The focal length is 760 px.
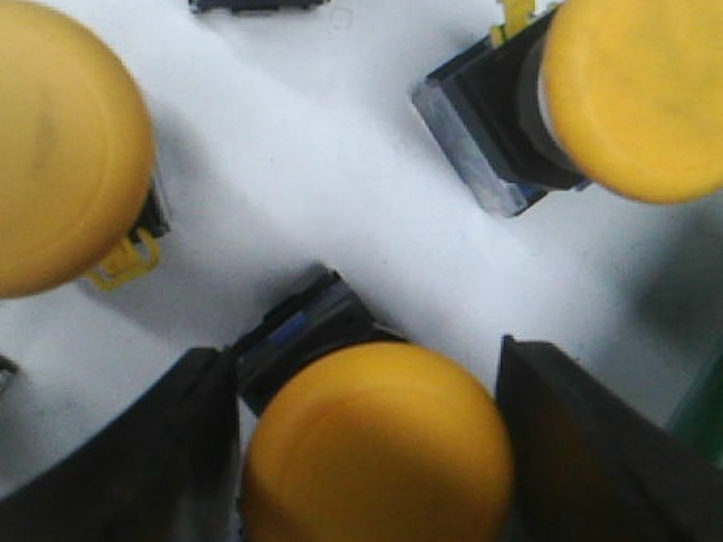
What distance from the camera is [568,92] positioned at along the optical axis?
108mm

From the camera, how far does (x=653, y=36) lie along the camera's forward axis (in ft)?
0.356

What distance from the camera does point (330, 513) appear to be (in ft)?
0.342

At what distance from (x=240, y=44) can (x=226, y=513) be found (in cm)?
10.4

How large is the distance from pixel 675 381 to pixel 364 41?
116 millimetres

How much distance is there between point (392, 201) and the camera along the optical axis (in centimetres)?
18.1

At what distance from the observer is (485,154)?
6.22 inches

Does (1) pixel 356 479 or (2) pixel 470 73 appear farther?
(2) pixel 470 73

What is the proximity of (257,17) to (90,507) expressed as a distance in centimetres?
12.6

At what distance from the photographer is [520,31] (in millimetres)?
144

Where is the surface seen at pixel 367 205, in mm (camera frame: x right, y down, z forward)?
(1, -15, 180)

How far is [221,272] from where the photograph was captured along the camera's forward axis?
0.572 feet

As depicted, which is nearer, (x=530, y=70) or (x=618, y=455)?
(x=618, y=455)

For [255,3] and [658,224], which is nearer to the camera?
[255,3]

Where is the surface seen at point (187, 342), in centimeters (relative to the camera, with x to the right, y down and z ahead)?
(-3.9, 1.6, 17.4)

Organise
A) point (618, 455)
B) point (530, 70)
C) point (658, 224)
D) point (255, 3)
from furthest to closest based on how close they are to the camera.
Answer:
point (658, 224)
point (255, 3)
point (530, 70)
point (618, 455)

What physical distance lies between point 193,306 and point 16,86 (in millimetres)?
87

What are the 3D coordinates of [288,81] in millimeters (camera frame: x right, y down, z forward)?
(-17, -44, 173)

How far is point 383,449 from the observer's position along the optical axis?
0.343 ft

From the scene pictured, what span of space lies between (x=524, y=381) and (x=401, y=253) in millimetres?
74

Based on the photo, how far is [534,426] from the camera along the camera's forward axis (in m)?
0.108

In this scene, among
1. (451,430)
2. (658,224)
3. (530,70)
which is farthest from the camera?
(658,224)
